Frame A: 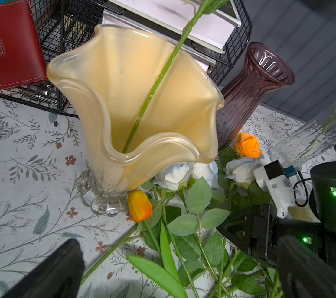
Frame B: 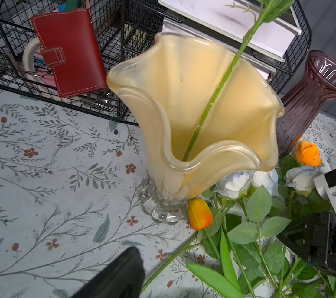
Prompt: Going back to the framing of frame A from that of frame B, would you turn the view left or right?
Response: right

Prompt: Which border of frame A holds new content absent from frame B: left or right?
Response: right

